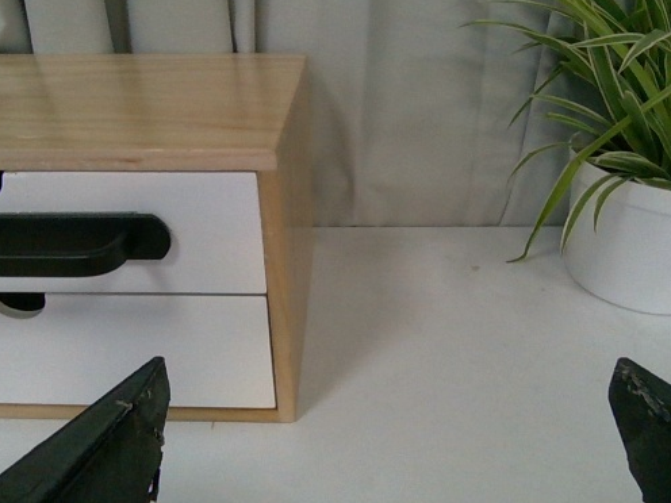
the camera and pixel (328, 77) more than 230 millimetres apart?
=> yes
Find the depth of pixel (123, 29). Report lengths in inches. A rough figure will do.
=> approximately 21 inches
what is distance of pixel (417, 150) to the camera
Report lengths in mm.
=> approximately 589 millimetres
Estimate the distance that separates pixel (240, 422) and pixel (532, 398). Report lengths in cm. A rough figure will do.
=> approximately 22 centimetres
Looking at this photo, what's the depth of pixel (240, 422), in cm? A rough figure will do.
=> approximately 39 centimetres
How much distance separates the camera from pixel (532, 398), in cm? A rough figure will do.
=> approximately 41 centimetres
